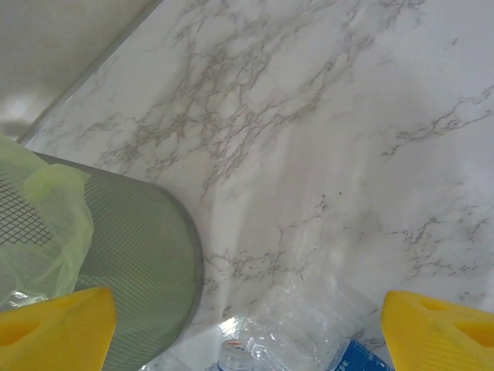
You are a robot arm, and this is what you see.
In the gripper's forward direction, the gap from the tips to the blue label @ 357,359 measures 8.3 cm.
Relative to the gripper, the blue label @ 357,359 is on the right.
